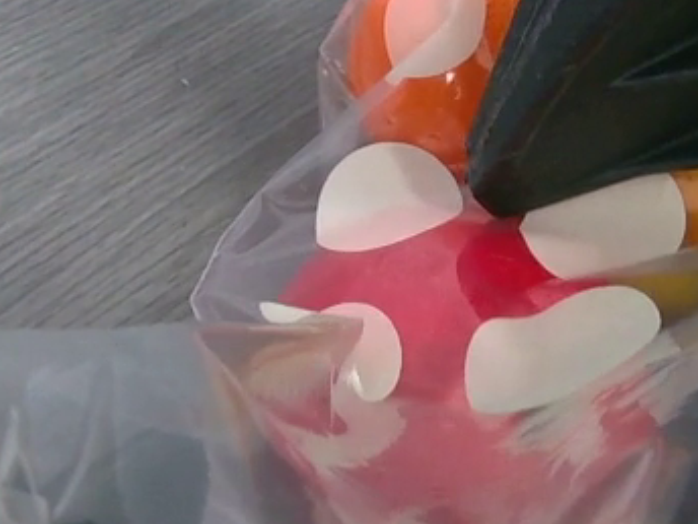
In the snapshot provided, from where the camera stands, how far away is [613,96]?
0.11 meters

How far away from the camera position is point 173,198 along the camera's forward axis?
0.21 meters

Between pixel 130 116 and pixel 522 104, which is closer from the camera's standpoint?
pixel 522 104

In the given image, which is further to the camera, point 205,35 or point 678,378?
point 205,35

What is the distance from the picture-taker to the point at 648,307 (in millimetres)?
123

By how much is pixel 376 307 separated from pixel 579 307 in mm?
34

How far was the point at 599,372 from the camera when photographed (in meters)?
0.12

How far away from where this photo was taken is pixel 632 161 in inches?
4.98

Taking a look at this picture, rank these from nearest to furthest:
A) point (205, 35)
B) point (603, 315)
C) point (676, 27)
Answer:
point (676, 27), point (603, 315), point (205, 35)

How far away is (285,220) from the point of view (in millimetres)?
158

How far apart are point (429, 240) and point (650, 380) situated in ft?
0.14

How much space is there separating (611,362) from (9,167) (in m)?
0.15

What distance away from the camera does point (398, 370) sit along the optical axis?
0.423ft

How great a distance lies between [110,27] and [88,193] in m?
0.05

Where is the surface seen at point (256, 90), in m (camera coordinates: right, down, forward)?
(-0.024, -0.045, 0.222)

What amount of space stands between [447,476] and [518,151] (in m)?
0.05

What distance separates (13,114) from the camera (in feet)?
0.67

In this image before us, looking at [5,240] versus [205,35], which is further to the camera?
[205,35]

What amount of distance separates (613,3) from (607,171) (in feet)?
0.12

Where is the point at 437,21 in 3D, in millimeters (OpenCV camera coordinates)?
(17, -45, 155)

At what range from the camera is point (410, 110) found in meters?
0.15

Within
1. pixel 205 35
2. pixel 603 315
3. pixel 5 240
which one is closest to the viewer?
pixel 603 315

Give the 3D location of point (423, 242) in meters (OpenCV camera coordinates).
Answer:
(0.013, -0.003, 0.139)
